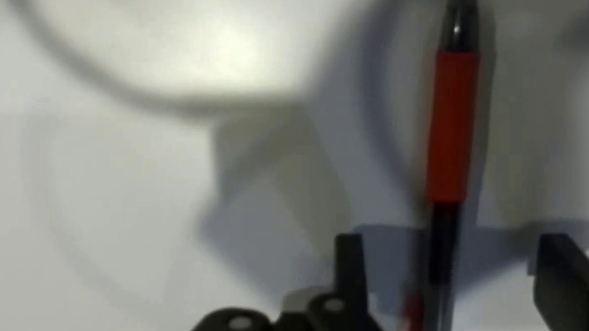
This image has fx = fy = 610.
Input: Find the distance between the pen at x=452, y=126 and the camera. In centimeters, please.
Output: 17.5 cm
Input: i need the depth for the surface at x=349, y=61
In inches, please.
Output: 7.0 in
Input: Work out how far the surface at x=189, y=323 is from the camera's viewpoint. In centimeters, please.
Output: 20.7 cm
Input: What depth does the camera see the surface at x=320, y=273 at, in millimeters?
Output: 201 mm
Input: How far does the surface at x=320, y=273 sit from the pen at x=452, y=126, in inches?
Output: 2.6 in
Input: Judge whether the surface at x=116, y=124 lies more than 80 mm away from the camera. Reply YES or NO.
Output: YES
